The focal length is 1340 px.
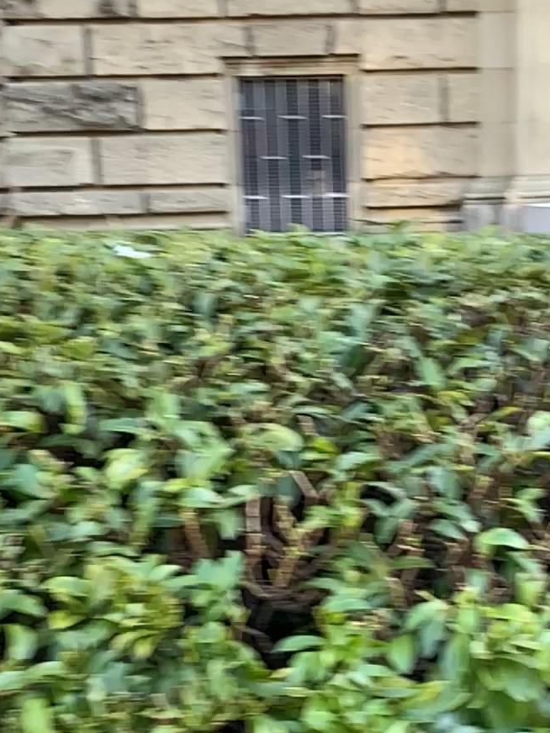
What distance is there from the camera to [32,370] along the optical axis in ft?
6.88

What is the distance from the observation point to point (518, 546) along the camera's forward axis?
1.79 metres

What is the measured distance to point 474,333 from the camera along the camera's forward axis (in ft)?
7.51

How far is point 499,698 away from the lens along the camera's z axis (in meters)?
1.55

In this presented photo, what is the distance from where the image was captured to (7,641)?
163cm

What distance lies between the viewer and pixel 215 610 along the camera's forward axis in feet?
5.55

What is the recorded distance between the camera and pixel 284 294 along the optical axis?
2.35 metres

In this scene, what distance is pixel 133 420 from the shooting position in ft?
6.52

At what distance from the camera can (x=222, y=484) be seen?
1.94 meters
